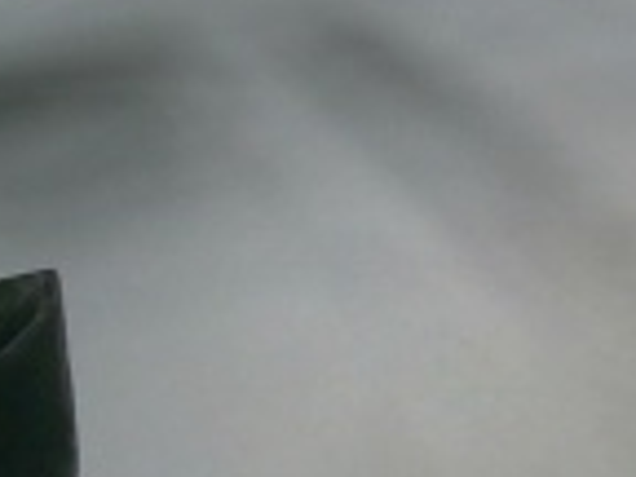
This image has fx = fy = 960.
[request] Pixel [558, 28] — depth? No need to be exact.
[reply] Its depth is about 35 centimetres.
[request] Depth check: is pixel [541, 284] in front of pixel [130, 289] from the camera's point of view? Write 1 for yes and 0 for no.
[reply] 1
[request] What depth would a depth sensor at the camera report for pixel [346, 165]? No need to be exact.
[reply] It's 32 centimetres away.
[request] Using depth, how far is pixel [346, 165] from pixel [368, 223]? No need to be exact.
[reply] Around 3 centimetres.
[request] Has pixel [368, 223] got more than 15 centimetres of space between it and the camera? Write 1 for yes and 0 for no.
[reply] 1
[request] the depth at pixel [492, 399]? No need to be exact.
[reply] Looks like 23 centimetres.
